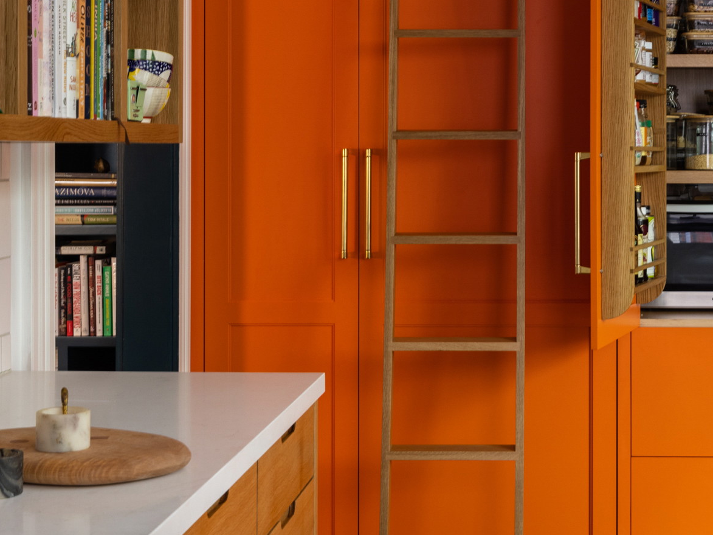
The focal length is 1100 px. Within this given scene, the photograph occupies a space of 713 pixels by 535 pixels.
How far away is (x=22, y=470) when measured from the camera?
5.04 feet

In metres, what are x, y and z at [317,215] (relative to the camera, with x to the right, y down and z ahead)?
(-0.11, -0.15, 3.25)

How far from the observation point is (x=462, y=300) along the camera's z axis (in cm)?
318

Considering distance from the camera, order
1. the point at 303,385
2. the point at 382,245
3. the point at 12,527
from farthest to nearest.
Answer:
1. the point at 382,245
2. the point at 303,385
3. the point at 12,527

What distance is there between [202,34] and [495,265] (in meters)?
1.08

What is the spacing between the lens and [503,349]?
304 cm

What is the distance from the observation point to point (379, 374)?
10.7 feet

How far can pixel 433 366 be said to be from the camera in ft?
10.5

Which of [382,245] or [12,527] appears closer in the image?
[12,527]

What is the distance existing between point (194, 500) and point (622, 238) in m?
1.59

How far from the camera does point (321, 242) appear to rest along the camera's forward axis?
3.25m

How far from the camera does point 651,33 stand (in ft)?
9.83

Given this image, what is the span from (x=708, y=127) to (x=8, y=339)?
200cm

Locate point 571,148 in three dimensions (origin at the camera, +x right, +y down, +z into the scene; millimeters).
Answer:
(616, -341, 3118)

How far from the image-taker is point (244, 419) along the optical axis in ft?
6.27

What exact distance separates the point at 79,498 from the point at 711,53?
7.63 feet

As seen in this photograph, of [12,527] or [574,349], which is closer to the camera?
[12,527]

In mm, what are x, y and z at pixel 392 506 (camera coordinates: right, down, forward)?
(110, 694, 3249)

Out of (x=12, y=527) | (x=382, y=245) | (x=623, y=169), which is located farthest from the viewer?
(x=382, y=245)

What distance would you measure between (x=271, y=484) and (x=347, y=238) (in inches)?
52.1

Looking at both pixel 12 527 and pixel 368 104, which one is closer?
pixel 12 527

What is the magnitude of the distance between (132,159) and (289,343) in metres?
0.75

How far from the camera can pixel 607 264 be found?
2733 millimetres
